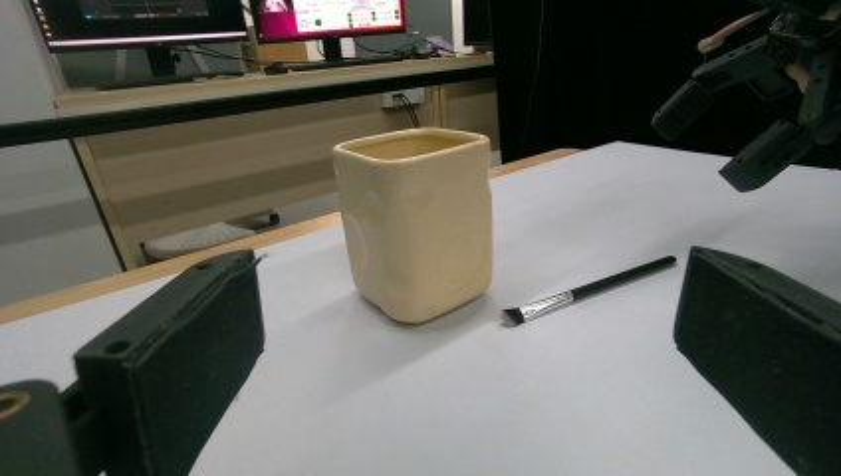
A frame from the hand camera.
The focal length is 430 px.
- Tell me if the cup would slide into a 14 centimetres opening without touching the sides.
a) No
b) Yes
- b
- Is it the slim black-handled makeup brush or the cup that's farther from the camera?
a) the cup
b) the slim black-handled makeup brush
- b
- For the log: distance between the cup located at [413, 183] and the slim black-handled makeup brush located at [526, 312]?
a) 24.6 centimetres
b) 11.4 centimetres
- b
